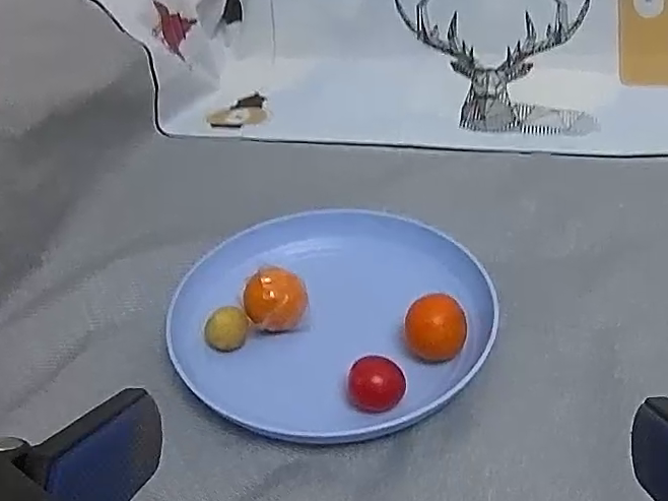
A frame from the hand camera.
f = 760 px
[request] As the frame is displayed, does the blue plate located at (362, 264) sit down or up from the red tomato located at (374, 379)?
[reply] up
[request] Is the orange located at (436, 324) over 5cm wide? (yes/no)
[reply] no
